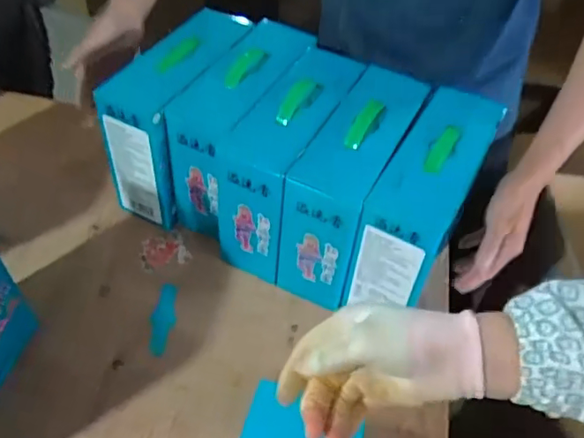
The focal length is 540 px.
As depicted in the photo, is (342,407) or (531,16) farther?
(531,16)

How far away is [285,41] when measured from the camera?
817mm

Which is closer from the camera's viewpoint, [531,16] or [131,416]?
[131,416]

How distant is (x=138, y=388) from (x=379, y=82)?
0.508m

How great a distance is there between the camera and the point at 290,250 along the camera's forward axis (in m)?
0.714

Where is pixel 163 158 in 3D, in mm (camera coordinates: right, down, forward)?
(-175, -82, 743)

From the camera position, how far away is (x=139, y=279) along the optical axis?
78.5 centimetres

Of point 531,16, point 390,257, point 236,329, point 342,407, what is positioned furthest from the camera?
point 531,16

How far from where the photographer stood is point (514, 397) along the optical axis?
36.2 cm

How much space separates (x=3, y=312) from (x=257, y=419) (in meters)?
0.369

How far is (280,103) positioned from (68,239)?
0.384 m

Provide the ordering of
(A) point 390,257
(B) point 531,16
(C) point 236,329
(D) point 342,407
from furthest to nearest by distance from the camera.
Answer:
(B) point 531,16 → (C) point 236,329 → (A) point 390,257 → (D) point 342,407

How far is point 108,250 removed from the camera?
0.803 meters

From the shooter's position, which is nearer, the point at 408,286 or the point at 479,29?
the point at 408,286

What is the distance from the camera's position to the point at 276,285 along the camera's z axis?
780 millimetres

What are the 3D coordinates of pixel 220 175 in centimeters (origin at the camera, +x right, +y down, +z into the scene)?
(-8.8, -5.4, 67.7)

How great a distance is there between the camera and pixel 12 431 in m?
0.634

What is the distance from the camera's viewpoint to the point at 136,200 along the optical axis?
0.836m

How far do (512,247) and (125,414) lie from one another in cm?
51.6

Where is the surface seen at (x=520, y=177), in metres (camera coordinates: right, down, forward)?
(0.288, -0.053, 0.685)

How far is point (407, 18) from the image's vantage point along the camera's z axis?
79.0cm

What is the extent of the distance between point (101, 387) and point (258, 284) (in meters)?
0.245

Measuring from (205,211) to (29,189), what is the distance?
0.320 m
